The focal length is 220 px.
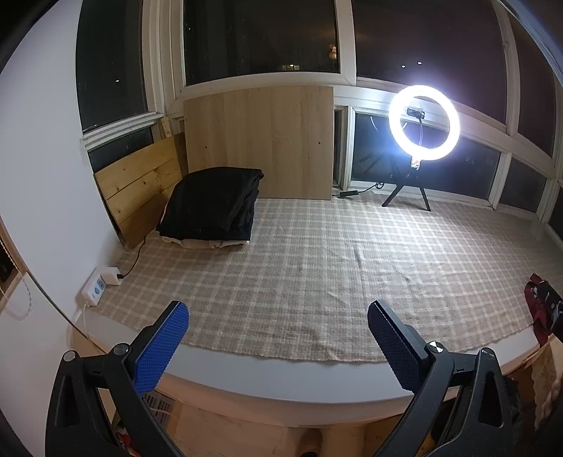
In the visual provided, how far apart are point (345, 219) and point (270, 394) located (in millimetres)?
532

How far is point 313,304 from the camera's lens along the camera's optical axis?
16.17 inches

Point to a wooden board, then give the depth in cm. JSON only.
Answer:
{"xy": [258, 140], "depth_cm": 68.8}

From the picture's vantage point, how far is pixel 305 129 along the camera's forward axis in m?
0.652

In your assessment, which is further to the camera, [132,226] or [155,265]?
[132,226]

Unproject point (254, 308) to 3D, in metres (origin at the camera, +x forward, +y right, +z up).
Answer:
(0.409, -0.047, -0.141)

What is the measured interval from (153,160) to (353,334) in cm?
78.0

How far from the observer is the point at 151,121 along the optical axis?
63.3cm

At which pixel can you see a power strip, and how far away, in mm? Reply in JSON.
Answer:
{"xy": [96, 287], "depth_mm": 403}

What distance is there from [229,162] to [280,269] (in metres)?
0.457

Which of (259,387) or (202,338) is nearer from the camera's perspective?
(259,387)

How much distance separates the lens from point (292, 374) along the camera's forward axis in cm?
29.7

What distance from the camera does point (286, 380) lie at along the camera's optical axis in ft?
0.951

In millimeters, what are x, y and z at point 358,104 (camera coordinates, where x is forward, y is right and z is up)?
(610, 275, 459)

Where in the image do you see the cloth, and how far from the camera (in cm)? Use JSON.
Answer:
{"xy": [316, 266], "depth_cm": 49.4}

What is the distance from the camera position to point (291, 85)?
1.919 ft

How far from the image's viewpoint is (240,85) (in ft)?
2.024

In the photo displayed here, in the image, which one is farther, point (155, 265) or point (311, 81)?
point (311, 81)

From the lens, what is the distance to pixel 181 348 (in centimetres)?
33.2

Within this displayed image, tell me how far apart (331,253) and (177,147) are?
2.298ft

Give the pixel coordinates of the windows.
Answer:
(424, 120)
